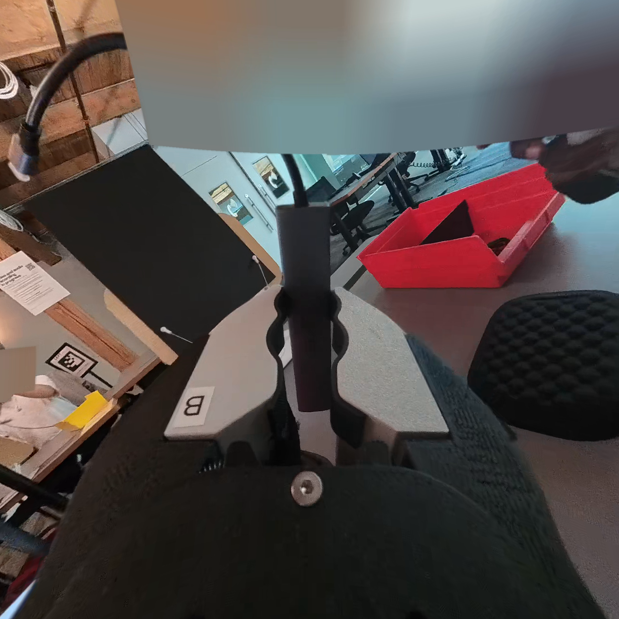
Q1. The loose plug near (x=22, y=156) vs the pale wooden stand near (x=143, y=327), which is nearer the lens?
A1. When the loose plug near (x=22, y=156) and the pale wooden stand near (x=143, y=327) are compared by distance to the camera, the closer is the loose plug.

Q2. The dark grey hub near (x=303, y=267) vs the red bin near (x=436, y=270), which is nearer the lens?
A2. When the dark grey hub near (x=303, y=267) and the red bin near (x=436, y=270) are compared by distance to the camera, the closer is the dark grey hub.

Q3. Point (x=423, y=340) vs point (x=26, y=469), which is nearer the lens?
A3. When point (x=423, y=340) and point (x=26, y=469) are compared by distance to the camera, the closer is point (x=423, y=340).

